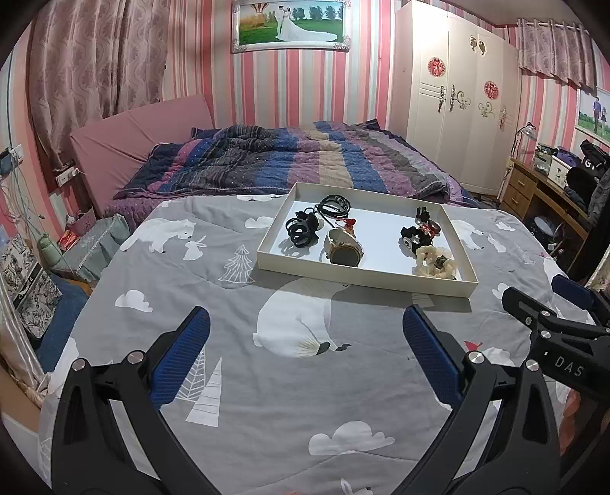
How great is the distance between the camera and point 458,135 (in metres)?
1.98

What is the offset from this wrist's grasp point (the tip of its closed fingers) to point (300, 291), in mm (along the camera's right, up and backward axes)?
(-6, -30, -183)

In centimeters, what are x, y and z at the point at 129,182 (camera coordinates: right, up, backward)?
(-115.1, 39.7, -119.9)

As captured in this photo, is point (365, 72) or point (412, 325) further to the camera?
point (365, 72)

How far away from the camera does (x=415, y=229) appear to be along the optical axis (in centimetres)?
40.5

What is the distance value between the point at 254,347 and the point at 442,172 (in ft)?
5.17

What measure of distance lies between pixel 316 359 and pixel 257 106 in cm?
291.2

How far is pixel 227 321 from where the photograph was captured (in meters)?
0.27

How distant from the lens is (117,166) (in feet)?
3.72

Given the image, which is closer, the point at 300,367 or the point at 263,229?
the point at 300,367

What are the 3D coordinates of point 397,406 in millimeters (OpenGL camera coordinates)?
(95, -168, -185)

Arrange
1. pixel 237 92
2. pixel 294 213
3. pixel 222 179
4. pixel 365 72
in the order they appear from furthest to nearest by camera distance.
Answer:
pixel 237 92
pixel 365 72
pixel 222 179
pixel 294 213

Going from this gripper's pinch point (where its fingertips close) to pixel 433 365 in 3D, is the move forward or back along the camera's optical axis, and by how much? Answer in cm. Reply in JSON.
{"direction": "back", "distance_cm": 5.5}

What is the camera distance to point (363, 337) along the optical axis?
256 millimetres

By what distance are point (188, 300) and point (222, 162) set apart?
4.350 ft

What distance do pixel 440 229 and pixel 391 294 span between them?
0.717ft

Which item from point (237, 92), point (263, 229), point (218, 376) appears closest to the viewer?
point (218, 376)

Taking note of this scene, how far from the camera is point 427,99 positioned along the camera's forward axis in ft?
5.92

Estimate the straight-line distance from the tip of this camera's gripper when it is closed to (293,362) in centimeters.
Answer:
13.9

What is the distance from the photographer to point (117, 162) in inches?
44.45

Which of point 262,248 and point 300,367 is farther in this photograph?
point 262,248

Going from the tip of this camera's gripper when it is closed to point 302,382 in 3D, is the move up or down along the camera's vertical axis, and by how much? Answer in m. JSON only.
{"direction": "down", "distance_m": 0.109}

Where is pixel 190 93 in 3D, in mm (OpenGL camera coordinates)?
(-1332, 1756, -2113)

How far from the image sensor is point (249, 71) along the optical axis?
2.18m

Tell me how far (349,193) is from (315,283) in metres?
0.24

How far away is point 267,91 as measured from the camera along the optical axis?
2.36m

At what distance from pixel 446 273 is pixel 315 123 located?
262.3cm
